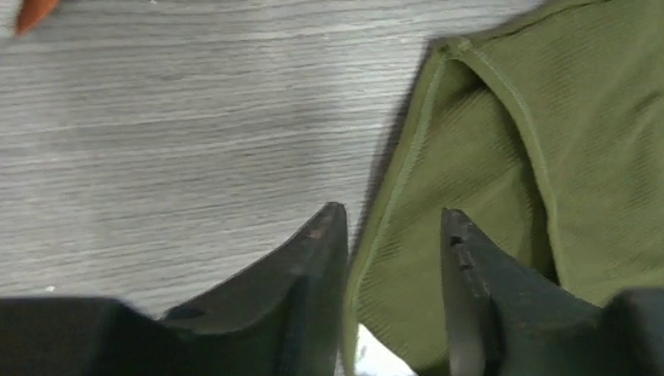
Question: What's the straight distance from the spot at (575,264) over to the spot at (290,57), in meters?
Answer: 0.154 m

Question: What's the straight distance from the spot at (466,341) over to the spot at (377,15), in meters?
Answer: 0.144 m

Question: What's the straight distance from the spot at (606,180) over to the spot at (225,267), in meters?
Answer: 0.168 m

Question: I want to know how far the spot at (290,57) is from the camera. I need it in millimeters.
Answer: 189 mm

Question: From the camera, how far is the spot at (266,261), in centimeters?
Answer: 10.2 cm

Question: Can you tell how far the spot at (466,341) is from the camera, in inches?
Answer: 3.0 in

